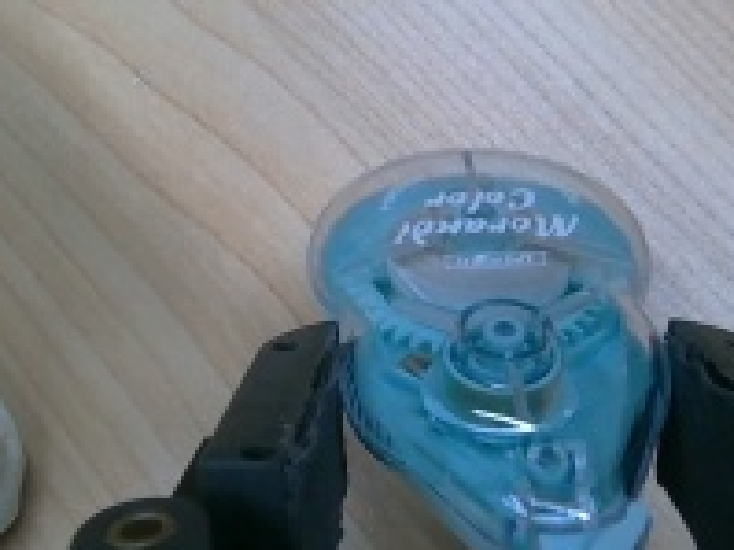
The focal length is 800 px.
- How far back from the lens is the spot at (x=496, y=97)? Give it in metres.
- ~0.155 metres
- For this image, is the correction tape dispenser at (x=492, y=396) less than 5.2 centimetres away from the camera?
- No
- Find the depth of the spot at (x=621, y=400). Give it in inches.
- ~3.3 inches
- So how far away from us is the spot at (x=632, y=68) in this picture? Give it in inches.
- ~6.1 inches
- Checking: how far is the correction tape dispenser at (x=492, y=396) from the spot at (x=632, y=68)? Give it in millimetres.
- ~96 millimetres
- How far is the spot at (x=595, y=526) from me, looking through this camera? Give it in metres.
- ~0.078 metres
